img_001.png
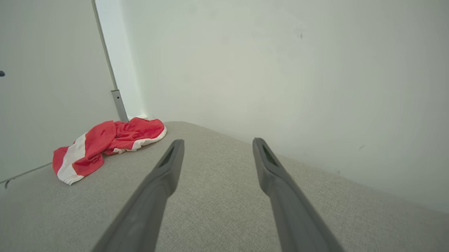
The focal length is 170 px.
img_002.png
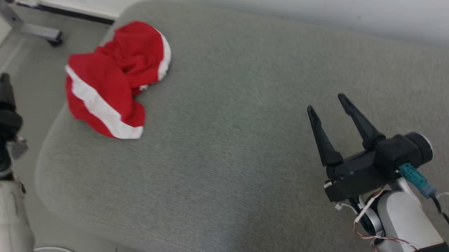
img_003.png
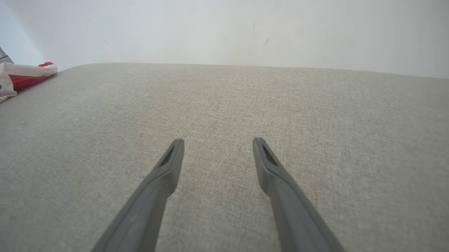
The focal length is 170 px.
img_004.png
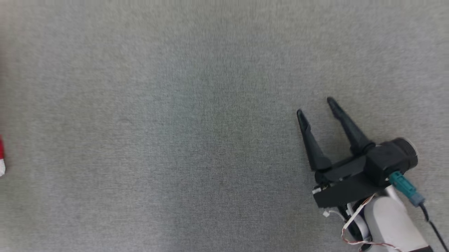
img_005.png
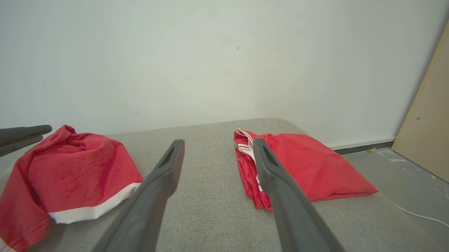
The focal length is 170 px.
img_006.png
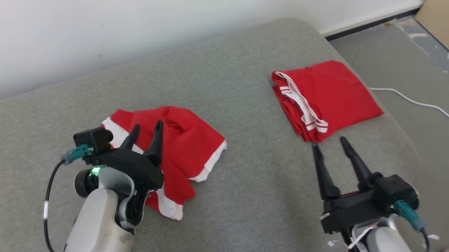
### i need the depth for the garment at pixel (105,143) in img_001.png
Approximately 0.395 meters.

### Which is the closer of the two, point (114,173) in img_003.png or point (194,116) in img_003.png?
Looks like point (114,173) in img_003.png.

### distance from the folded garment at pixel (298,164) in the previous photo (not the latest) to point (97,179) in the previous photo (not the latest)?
~0.303 meters

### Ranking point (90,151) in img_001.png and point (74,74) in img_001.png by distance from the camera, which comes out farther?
Looks like point (74,74) in img_001.png.

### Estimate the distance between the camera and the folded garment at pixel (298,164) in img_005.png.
Depth: 0.286 meters.

